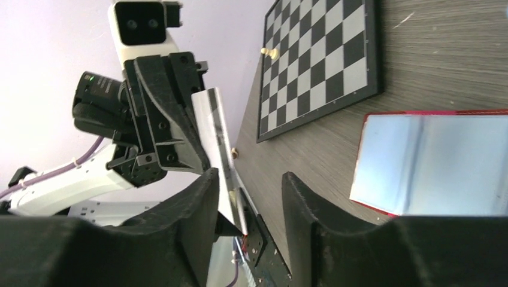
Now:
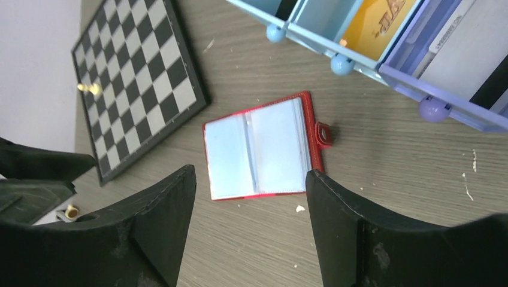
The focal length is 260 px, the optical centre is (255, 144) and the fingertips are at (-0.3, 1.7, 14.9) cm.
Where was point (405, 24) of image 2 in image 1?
out of view
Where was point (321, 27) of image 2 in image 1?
out of view
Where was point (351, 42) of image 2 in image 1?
out of view
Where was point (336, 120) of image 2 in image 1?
out of view
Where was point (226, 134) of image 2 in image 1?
[391, 133]
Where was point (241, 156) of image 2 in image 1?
[399, 167]
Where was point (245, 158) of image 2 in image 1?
[405, 171]
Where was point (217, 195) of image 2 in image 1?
[357, 197]
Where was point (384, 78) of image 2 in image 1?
out of view
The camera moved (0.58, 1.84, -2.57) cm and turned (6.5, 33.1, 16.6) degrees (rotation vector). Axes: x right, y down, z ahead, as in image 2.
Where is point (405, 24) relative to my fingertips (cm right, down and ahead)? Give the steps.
In image 1: out of view, so can't triangulate
Depth by eye ≈ 15.5 cm
Right of the camera ≈ 9.1 cm
Down from the camera ≈ -7.3 cm
Offset = (right, down, depth) − fingertips = (9.1, -7.3, 15.5) − (-0.3, 1.7, 14.9) = (9.4, -9.0, 0.6) cm
Would the fingertips close on that exact spot? no
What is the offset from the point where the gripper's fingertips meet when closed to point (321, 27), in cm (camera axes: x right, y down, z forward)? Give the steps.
In image 1: out of view, so can't triangulate
Depth by eye ≈ 22.0 cm
Right of the camera ≈ 5.7 cm
Down from the camera ≈ -10.0 cm
Offset = (right, down, depth) − fingertips = (5.7, -10.0, 22.0) − (-0.3, 1.7, 14.9) = (6.0, -11.7, 7.1) cm
Would the fingertips close on that exact spot? no
